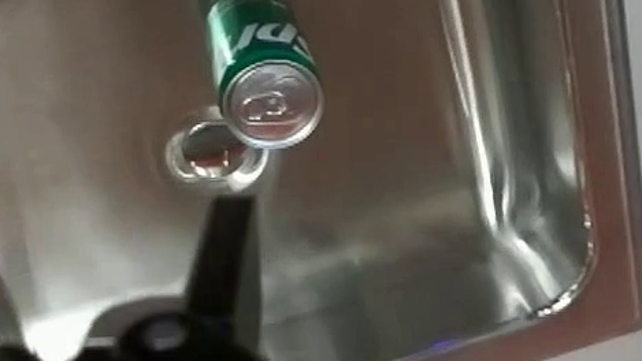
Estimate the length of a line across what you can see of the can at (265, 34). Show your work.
Actual span ≈ 5.4 cm
Opposite edges: (208, 47), (298, 27)
Span in the image = sqrt((298 - 208)^2 + (47 - 27)^2) = 92 px
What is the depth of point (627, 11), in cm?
53.7
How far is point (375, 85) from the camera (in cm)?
63.7
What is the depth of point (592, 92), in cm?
55.4
